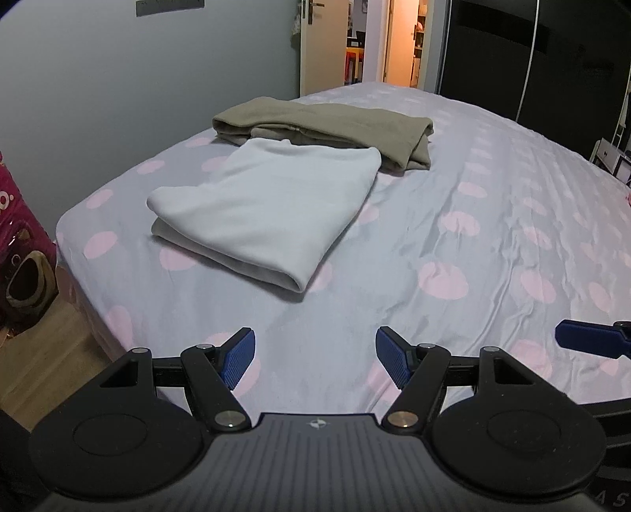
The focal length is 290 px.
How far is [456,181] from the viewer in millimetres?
559

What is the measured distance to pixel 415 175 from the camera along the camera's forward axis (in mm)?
557

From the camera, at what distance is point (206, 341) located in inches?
11.48

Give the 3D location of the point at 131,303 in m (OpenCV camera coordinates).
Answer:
(-0.237, 0.054, 0.321)

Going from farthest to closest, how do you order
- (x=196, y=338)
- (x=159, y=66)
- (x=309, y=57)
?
(x=309, y=57)
(x=159, y=66)
(x=196, y=338)

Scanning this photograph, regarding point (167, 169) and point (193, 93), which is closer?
point (167, 169)

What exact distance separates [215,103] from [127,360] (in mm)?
1837

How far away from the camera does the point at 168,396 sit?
0.763ft

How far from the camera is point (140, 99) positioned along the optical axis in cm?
111.2

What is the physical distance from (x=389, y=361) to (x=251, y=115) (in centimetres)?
65.8

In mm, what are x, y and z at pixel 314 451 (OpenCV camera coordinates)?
(0, 38, 49)

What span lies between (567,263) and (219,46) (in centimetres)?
187.8

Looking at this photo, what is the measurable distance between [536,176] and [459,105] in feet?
2.474

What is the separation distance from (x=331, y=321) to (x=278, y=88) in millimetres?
2076

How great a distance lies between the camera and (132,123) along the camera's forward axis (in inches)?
45.06

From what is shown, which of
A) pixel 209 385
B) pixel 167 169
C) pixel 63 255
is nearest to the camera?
pixel 209 385

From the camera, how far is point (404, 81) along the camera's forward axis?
3.468m

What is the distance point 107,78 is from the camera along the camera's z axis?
2.915 ft

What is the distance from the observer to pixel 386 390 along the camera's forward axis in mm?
257

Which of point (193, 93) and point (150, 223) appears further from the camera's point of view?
point (193, 93)

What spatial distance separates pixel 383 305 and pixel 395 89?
4.538ft

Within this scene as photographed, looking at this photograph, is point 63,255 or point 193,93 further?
point 193,93

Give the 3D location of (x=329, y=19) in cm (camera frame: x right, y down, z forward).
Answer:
(11.7, -198.2, 178.6)
